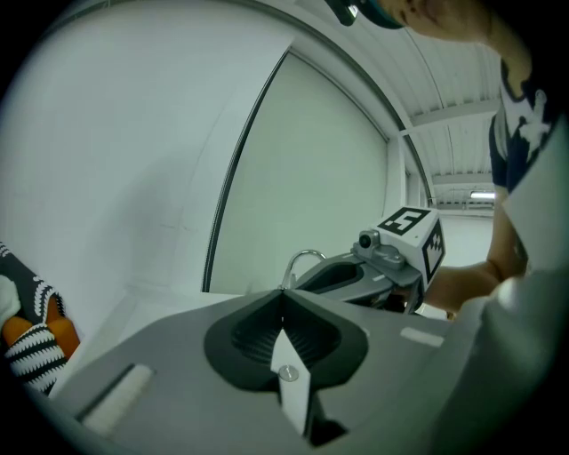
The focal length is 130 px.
How far back from the lens is pixel <337, 272>? No need to be exact. Tell me briefly.

Maybe 16 centimetres.

i need the depth for pixel <389, 126>
No need to be exact. Tell me briefly.

It's roughly 119 centimetres from the lens.

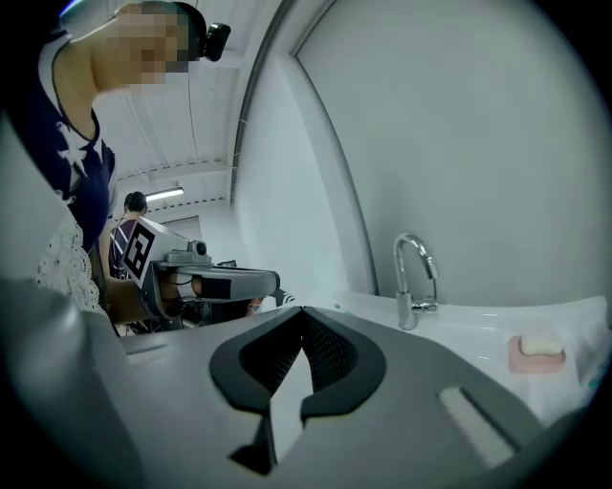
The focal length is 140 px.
How far back from the lens is pixel <307, 160>? No need to be exact. Tell me briefly.

Maybe 64 centimetres.

i need the depth for pixel <408, 172>
No need to be exact. Tell me briefly.

It's roughly 42 centimetres from the lens.

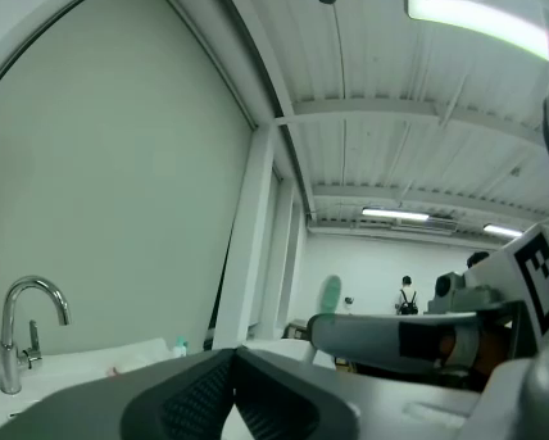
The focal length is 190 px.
How far back from the lens is pixel <71, 282>? No need to be exact. Tell me briefly.

Maybe 39 centimetres.

i need the depth for pixel <287, 137>
No need to be exact. Tell me briefly.

It's roughly 246 centimetres from the lens.

